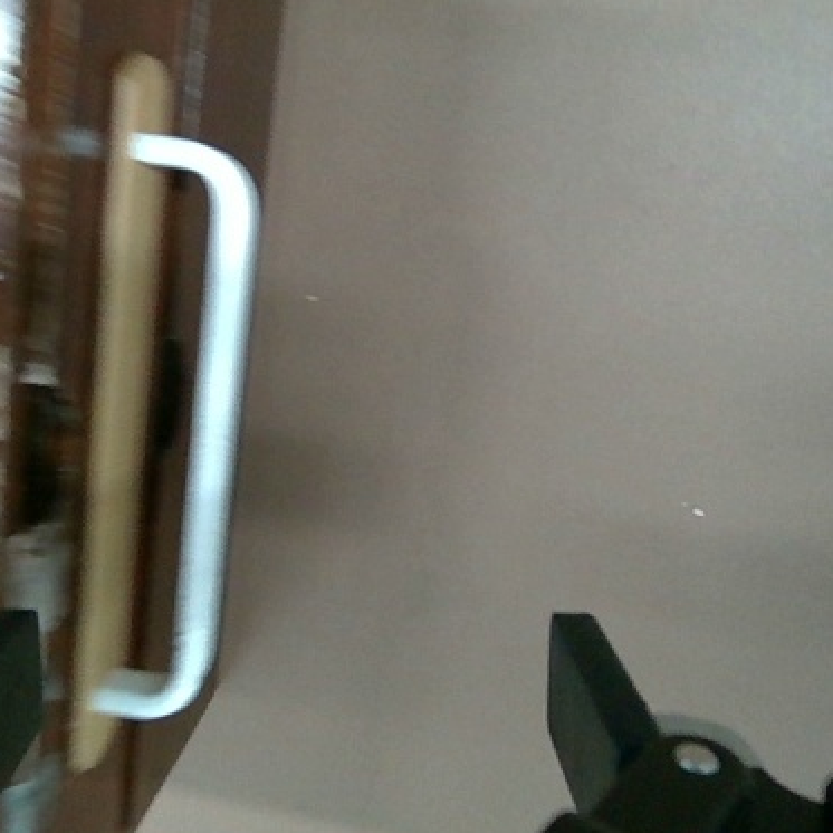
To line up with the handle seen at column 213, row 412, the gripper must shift left.
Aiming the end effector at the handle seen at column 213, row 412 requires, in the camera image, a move up.
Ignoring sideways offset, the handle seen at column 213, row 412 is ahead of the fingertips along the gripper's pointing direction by 0.073 metres.
